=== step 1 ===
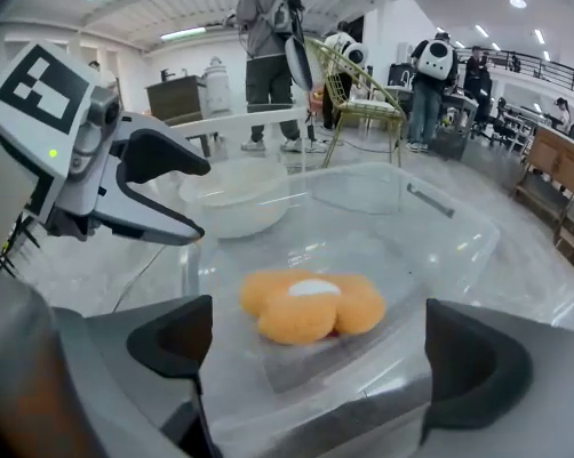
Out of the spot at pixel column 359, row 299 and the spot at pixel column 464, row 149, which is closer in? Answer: the spot at pixel column 359, row 299
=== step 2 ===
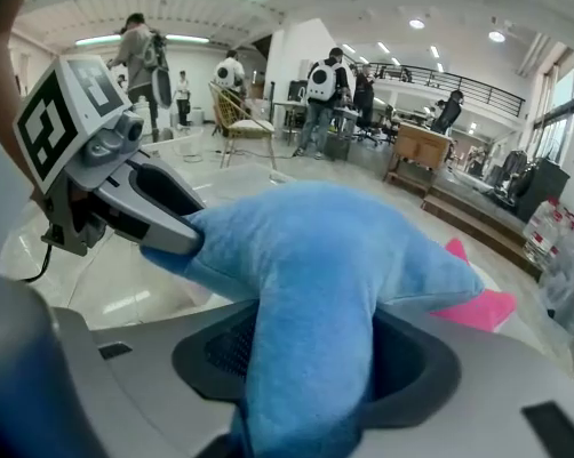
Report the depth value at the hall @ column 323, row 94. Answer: 1805 mm
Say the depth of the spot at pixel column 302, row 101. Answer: 2842 mm
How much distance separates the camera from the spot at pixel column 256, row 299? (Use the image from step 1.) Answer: 373 mm
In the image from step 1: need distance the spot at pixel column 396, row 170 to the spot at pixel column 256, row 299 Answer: 554 mm
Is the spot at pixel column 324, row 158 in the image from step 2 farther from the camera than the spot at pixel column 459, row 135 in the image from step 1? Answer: yes
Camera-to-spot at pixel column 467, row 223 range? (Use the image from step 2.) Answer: 1095 mm
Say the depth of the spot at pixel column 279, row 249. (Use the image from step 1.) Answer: 579 mm
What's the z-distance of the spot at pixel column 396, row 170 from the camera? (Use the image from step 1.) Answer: 472 mm
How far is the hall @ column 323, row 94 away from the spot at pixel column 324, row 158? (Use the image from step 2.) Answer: 967 mm
